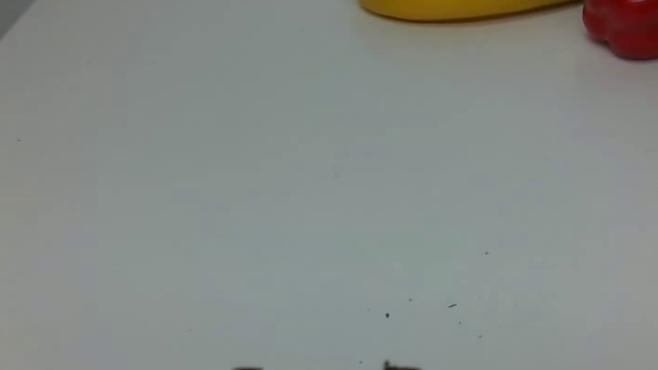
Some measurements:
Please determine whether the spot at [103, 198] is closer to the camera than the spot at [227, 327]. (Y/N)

N.

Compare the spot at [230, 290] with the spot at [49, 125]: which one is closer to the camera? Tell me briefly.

the spot at [230, 290]

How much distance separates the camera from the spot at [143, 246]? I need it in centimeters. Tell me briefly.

Depth: 35.4 centimeters.

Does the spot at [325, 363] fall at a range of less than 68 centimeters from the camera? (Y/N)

Y.

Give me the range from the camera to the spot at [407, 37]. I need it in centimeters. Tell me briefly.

Maybe 49.2 centimeters.

